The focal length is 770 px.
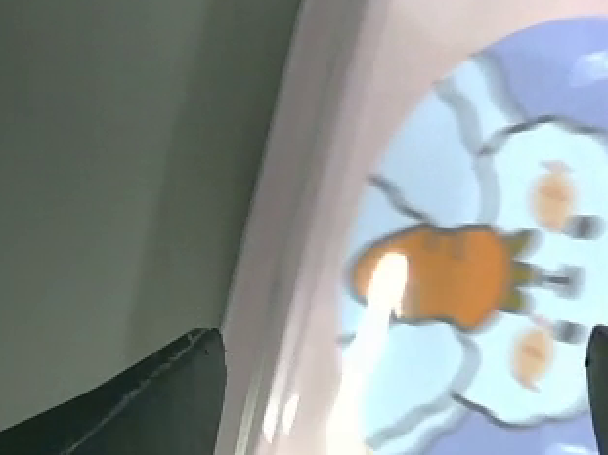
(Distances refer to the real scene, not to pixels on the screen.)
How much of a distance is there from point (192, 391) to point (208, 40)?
0.13 metres

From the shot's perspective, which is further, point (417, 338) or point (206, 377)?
point (417, 338)

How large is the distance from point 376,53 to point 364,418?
0.312 ft

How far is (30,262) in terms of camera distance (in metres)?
0.23

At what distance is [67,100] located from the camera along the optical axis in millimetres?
224

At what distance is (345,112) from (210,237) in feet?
0.23

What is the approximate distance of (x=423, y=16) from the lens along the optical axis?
19.4cm

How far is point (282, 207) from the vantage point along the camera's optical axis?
21.4 cm

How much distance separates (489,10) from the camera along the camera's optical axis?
0.653 ft

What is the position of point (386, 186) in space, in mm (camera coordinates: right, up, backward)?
(21, 10, -196)

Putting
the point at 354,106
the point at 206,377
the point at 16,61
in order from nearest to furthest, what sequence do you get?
the point at 206,377 → the point at 354,106 → the point at 16,61

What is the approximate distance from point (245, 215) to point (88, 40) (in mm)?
68

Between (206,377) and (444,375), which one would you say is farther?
(444,375)

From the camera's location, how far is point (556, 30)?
0.676ft

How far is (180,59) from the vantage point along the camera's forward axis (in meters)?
0.23

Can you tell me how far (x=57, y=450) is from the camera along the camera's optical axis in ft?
0.30

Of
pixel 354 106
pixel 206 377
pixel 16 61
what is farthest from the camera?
pixel 16 61

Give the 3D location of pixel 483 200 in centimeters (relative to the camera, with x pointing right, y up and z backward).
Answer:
(4.9, 0.7, -20.5)

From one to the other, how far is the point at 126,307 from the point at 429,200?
0.10 metres

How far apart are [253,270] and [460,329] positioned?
6.2cm

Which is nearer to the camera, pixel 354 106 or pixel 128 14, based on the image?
pixel 354 106

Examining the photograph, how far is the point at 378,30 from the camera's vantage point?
0.19m

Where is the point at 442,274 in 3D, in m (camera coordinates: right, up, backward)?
(0.038, -0.013, -0.204)
